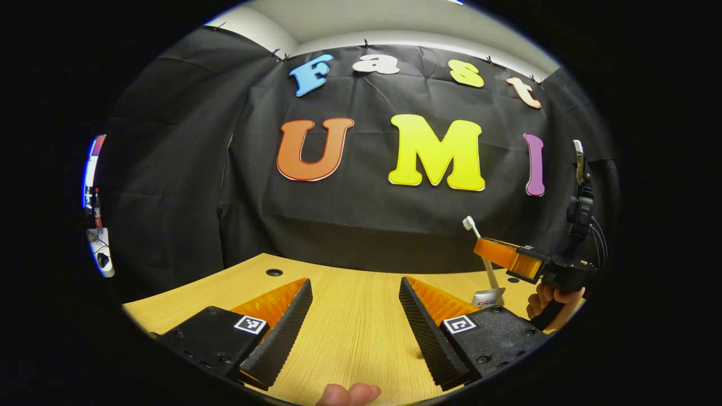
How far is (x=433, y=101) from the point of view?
0.531 meters

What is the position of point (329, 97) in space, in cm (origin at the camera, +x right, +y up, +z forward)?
(-12.3, 50.1, 59.7)

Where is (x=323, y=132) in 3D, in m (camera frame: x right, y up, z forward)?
(-0.132, 0.310, 0.599)

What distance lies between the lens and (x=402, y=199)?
1.824 ft

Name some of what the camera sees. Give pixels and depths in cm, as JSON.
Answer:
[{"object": "light wooden desktop", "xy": [355, 338], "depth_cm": 22.8}]

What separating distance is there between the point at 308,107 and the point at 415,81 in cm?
45.8

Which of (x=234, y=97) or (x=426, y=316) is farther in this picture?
(x=234, y=97)

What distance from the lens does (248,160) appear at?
55.0cm

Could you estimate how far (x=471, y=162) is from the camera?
518mm

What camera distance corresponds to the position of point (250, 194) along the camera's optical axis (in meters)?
0.569

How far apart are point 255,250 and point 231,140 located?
0.496 meters

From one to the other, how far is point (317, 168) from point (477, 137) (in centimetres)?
59.6

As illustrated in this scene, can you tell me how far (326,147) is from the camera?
594 millimetres

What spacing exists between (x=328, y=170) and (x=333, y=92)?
39.6 centimetres

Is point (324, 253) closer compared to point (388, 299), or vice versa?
point (388, 299)

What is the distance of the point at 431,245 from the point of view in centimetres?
54.8

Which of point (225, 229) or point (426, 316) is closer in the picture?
point (426, 316)

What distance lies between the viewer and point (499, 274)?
47.9cm
